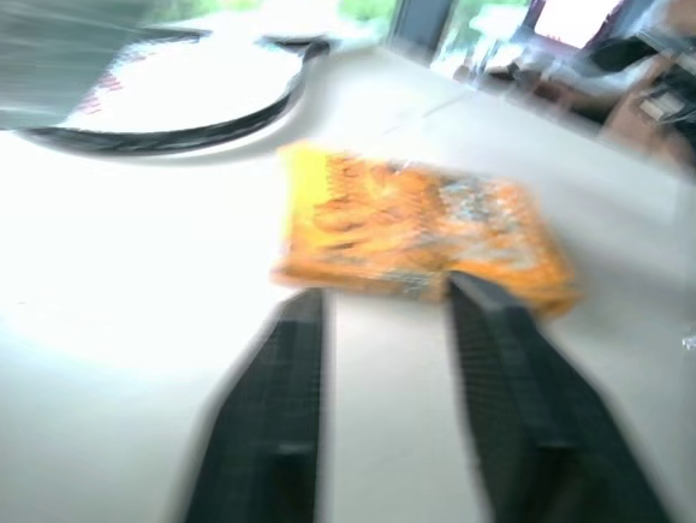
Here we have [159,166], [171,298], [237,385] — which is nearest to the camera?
[237,385]

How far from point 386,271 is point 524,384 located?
0.244 metres

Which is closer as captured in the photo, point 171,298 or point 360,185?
point 171,298

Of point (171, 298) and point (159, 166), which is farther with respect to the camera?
point (159, 166)

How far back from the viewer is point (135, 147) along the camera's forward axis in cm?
37.7

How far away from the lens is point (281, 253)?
0.318 m

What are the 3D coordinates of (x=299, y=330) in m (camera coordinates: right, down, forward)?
(-0.008, 0.012, 0.079)

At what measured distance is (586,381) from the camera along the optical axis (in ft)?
0.224

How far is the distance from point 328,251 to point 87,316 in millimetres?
143

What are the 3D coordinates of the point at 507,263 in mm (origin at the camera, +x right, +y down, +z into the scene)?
(116, 2, 347)

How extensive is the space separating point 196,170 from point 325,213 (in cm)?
11.7

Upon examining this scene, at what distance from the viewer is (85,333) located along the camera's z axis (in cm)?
23.4

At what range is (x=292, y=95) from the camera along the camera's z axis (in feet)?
1.721

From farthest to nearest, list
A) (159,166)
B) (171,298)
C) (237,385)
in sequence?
(159,166), (171,298), (237,385)

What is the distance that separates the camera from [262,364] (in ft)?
0.236

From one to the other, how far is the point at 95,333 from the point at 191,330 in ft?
0.153

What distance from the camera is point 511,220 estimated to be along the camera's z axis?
39.6 cm

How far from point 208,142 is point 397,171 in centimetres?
16.4

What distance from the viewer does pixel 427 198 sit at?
386mm

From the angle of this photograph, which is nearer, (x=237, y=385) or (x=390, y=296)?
(x=237, y=385)

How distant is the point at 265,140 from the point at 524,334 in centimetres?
40.5

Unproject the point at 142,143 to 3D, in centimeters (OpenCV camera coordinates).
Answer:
(-16.4, -9.4, 37.8)

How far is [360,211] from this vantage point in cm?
35.1
